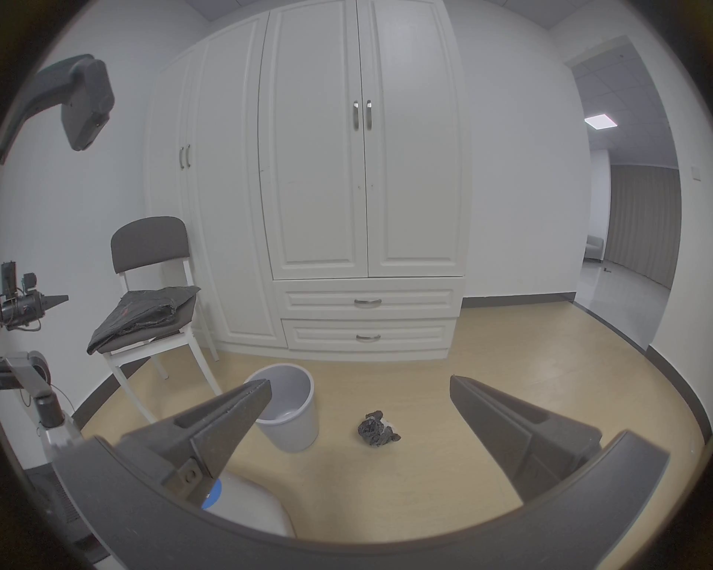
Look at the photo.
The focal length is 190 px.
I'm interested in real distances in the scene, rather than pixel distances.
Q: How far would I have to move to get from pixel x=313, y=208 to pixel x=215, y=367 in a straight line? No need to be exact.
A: Just about 38 inches.
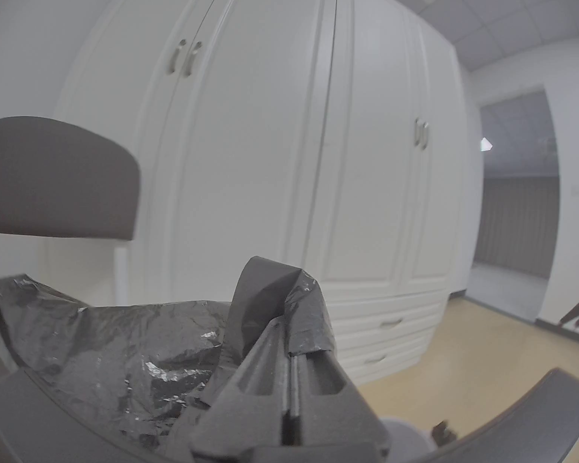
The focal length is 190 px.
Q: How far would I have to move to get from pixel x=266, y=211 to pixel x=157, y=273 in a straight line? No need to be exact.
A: Just about 12 inches.
